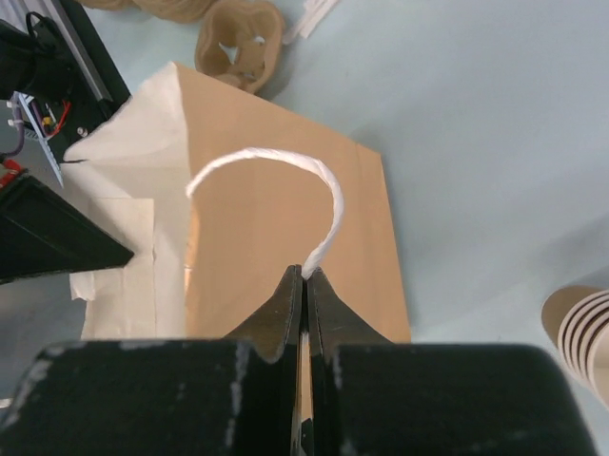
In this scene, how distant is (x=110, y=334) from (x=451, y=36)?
17.16 inches

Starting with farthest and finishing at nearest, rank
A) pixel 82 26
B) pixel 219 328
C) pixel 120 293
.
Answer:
pixel 82 26 → pixel 120 293 → pixel 219 328

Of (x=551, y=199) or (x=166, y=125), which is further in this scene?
(x=551, y=199)

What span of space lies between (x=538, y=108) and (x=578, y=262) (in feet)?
0.537

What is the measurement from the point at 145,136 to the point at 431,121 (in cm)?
30.6

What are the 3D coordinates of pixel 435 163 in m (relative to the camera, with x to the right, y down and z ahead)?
(0.140, -0.074, 0.411)

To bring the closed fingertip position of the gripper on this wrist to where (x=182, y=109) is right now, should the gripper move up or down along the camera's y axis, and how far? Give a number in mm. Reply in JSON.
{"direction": "up", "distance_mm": 84}

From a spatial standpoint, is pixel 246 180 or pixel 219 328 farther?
pixel 246 180

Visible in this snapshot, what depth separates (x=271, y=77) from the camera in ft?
1.509

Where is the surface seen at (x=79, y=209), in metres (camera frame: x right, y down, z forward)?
(-0.151, -0.014, 0.243)

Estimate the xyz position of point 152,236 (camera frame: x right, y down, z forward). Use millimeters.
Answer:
(-113, 4, 267)

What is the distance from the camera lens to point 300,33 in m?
0.448

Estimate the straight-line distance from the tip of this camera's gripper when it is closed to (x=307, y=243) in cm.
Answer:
13.3

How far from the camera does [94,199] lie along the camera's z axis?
0.819ft

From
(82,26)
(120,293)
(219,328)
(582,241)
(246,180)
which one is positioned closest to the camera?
(219,328)

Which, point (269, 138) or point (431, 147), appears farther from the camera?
point (431, 147)

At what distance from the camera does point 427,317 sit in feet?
1.368

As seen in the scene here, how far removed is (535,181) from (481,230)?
0.072 m

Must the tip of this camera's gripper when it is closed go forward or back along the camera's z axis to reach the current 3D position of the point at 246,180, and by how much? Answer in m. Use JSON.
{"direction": "forward", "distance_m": 0.090}

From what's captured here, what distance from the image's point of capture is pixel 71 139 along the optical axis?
0.538m

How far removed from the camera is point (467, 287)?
0.405m

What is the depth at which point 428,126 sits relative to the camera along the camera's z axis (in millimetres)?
412

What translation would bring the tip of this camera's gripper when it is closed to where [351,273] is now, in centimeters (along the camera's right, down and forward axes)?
(3.8, 2.0, 17.2)

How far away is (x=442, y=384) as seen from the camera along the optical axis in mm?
31

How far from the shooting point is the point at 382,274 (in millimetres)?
366

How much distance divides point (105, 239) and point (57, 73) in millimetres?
389

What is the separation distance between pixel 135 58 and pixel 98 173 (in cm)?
34.9
